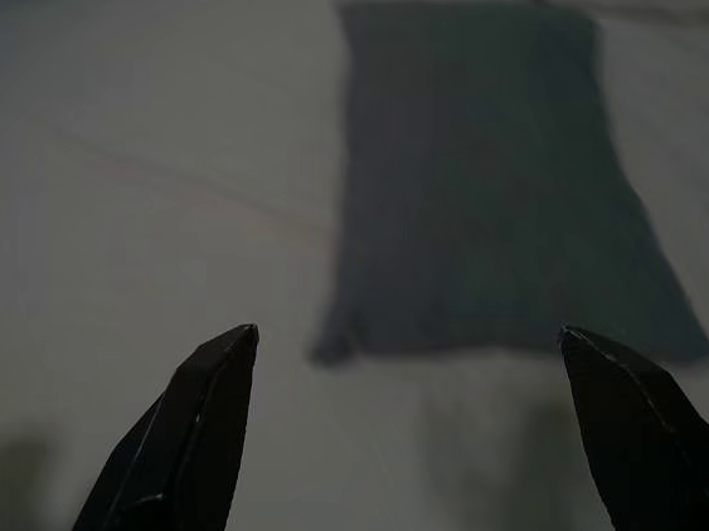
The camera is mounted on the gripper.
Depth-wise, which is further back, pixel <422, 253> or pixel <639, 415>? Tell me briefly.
Between pixel <422, 253> and pixel <639, 415>, the greater distance from the camera belongs to pixel <422, 253>.
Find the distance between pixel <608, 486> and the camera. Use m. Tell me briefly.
Relative to the camera, pixel <608, 486> sits at a depth of 0.090 m.
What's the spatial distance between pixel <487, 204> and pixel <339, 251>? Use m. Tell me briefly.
The straight-line distance between pixel <487, 204> and pixel <339, 251> is 0.128 m.
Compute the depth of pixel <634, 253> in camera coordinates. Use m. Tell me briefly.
Measured from the camera, pixel <634, 253> is 0.392 m away.
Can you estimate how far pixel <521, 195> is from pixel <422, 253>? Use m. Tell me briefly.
distance from pixel <422, 253> to pixel <521, 195> is roughly 0.100 m
